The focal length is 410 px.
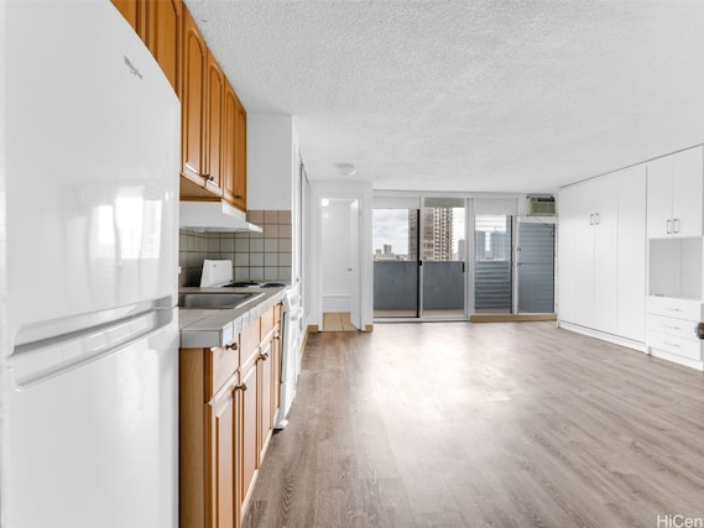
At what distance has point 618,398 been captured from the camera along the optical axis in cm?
312

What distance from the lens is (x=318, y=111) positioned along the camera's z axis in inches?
125

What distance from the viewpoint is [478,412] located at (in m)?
2.86

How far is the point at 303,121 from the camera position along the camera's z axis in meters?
3.43

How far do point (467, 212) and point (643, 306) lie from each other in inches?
122

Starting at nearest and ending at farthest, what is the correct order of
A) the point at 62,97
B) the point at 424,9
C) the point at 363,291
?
1. the point at 62,97
2. the point at 424,9
3. the point at 363,291

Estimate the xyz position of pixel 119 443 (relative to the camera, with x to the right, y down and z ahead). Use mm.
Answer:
(-401, 310, 714)

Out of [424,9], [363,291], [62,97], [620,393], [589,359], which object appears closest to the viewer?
[62,97]

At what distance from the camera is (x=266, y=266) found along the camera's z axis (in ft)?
10.8

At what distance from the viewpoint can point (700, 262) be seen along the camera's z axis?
432cm

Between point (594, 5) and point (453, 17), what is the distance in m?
0.61

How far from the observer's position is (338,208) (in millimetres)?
7564

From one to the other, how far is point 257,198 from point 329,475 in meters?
2.09

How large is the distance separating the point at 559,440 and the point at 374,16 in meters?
2.53

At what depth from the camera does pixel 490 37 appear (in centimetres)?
205

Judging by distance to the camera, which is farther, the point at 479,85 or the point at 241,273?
the point at 241,273

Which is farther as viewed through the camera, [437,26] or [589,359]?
[589,359]

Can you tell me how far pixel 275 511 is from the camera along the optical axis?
177cm

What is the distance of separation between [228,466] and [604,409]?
8.95 ft

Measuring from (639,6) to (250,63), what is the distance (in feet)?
6.45

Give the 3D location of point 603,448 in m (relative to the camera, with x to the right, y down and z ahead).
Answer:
(1.44, 1.06, 2.29)

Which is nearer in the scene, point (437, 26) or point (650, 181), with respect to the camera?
point (437, 26)

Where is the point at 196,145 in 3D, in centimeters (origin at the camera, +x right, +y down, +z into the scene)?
(-76, -58, 200)
